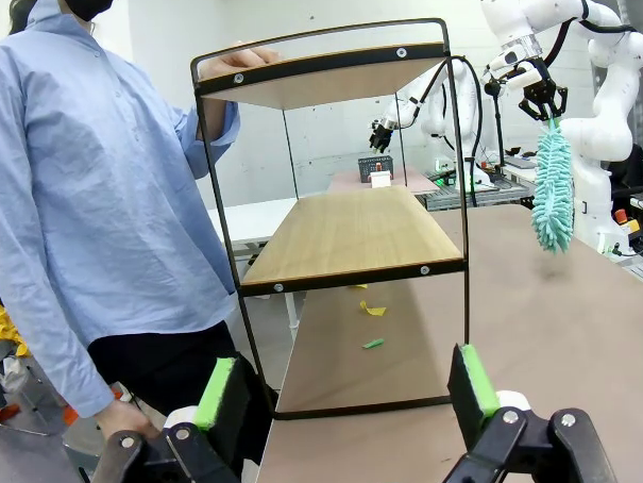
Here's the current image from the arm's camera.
How far into the scene is the surface at [174, 38], counting from the camera, in cm? Reply in plain English. Its depth is about 216 centimetres.
Which is closer: the surface at [484, 161], the surface at [620, 293]? Reply in plain English. The surface at [620, 293] sits closer.
how far is the surface at [174, 38] from the surface at [202, 47] in real life
(Unit: cm) Reply in plain English. I'd say 50 centimetres.
Find the distance between the surface at [620, 293] and the surface at [484, 161]. (Unit: cm) Reply in plain English. I get 218 centimetres.
What distance separates the surface at [345, 305] from the camera, in cm? Reply in plain English. 62 centimetres from the camera.
